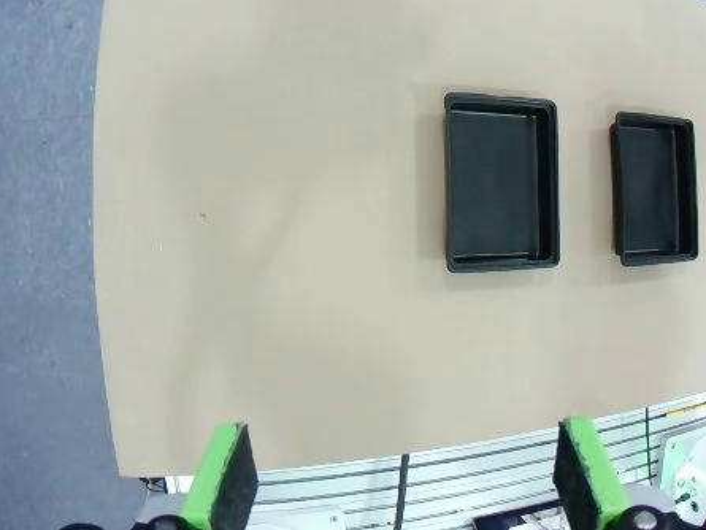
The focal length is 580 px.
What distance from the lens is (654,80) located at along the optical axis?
66.2cm

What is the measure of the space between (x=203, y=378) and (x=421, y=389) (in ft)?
0.778

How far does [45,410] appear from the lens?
136.4 cm

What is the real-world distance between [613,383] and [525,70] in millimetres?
414

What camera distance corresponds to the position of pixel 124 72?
20.71 inches

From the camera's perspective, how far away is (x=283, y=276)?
581 mm

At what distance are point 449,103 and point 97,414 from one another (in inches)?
50.04

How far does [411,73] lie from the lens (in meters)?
0.592

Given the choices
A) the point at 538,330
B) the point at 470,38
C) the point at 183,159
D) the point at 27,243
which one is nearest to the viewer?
the point at 183,159

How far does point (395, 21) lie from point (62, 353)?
122.8 centimetres

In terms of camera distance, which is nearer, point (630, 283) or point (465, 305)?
point (465, 305)

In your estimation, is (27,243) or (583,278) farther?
(27,243)

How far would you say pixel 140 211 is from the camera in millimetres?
543

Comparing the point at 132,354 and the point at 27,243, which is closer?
the point at 132,354

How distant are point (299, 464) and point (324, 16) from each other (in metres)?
0.481

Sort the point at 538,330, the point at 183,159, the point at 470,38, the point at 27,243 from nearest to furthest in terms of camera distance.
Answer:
the point at 183,159 < the point at 470,38 < the point at 538,330 < the point at 27,243

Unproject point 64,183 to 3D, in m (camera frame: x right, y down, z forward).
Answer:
(-0.739, -0.203, 1.323)

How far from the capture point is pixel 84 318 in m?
1.368

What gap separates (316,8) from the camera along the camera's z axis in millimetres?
563

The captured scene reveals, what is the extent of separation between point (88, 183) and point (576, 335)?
3.933 feet

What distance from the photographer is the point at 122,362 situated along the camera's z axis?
552 mm

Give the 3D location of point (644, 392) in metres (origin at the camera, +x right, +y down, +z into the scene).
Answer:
(0.396, 0.177, 0.699)

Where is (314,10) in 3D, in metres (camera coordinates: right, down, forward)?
(-0.044, -0.267, 0.562)
